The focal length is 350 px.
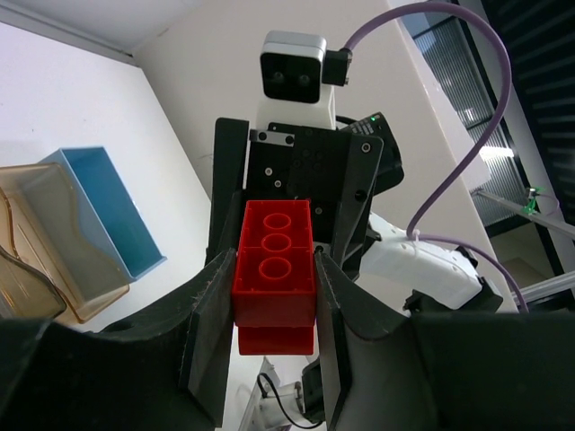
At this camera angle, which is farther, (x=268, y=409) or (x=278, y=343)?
(x=268, y=409)

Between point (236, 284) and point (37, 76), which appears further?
point (37, 76)

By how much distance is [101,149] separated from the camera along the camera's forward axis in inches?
17.35

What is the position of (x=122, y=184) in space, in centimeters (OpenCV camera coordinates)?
(-21.6, -4.0, 45.0)

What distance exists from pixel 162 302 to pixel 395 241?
33.9cm

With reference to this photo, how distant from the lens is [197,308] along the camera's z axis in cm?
8.7

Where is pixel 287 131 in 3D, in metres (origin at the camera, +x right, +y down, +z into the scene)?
(-0.002, -0.061, 0.255)

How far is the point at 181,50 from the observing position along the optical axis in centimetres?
83.6

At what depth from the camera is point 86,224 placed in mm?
389

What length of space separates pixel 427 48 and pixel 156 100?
321.9 cm

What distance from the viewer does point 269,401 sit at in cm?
63.7

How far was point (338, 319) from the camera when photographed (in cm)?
7.8

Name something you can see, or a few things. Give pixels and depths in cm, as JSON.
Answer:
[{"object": "red bricks", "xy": [274, 274], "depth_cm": 14.1}]

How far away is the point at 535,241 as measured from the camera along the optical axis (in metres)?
3.331

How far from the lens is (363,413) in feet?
0.204

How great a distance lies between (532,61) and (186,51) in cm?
319.9

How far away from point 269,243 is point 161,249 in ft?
1.591

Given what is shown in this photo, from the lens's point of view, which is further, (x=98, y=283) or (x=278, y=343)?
(x=98, y=283)
